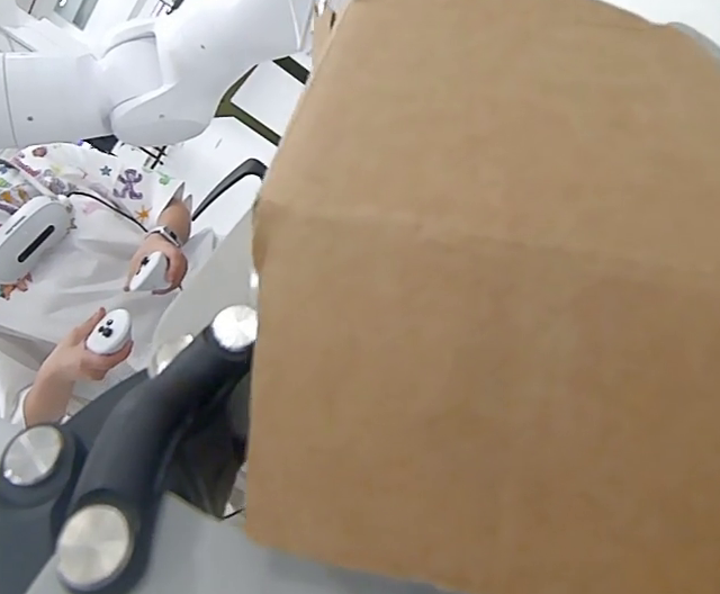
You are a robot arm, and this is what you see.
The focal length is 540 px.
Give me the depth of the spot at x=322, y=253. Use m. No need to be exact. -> Estimated at 0.07 m.
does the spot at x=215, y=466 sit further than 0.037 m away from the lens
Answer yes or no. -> yes
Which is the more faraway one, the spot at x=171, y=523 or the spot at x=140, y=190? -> The spot at x=140, y=190 sits farther back.
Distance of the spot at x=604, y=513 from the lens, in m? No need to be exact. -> 0.07 m.
